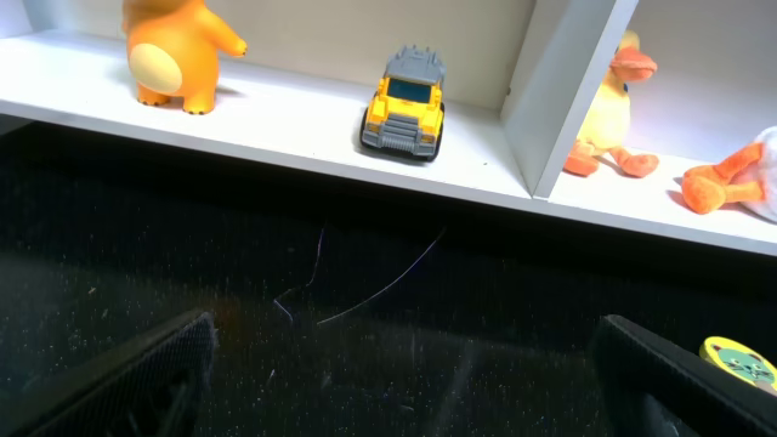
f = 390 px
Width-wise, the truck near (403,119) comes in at 51 mm.
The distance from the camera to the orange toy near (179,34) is 291 mm.
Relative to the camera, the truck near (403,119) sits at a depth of 282 mm.
